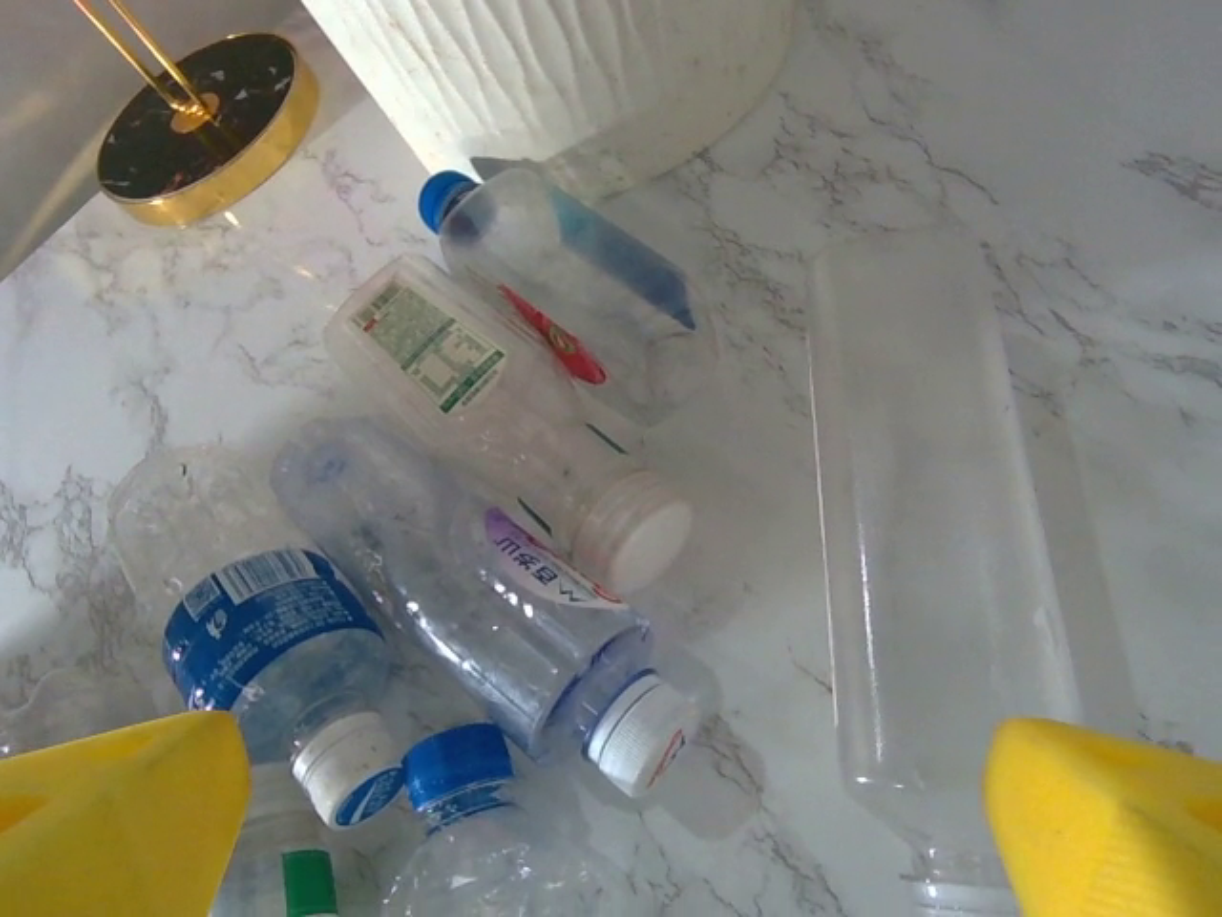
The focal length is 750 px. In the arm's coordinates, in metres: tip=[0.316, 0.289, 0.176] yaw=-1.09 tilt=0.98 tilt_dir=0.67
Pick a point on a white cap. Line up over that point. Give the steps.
White cap: pixel (638, 736)
Where the gripper would land: (761, 836)
Error right in the picture ≈ -0.027 m
Error up in the picture ≈ 0.023 m
Picture right, in the arm's axes = (cos(yaw), sin(yaw)) = (cos(-1.09), sin(-1.09)) = (0.462, -0.887)
Picture up, in the arm's axes = (-sin(yaw), cos(yaw)) = (0.887, 0.462)
Move = error right × picture right + error up × picture up = -0.027 × (0.462, -0.887) + 0.023 × (0.887, 0.462) = (0.008, 0.035) m
Goal = tip + move = (0.316, 0.289) + (0.008, 0.035) = (0.324, 0.324) m
Distance to move = √(0.008² + 0.035²) = 0.036 m
Already lined up (within 0.02 m)? 0.036 ≥ 0.02, so no
